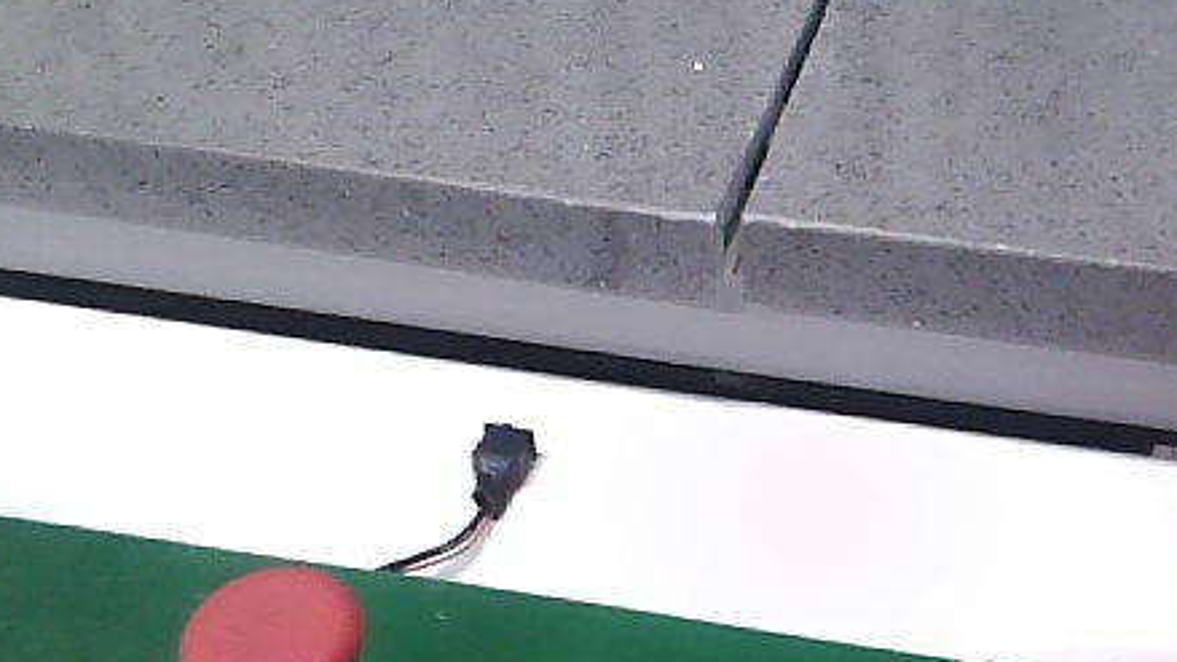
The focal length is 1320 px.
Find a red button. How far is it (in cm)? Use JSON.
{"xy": [274, 639], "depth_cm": 28.3}
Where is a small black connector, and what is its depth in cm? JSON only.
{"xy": [505, 451], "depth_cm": 51.2}
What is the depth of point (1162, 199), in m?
0.492
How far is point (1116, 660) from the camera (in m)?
0.461
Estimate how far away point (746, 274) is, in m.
0.497
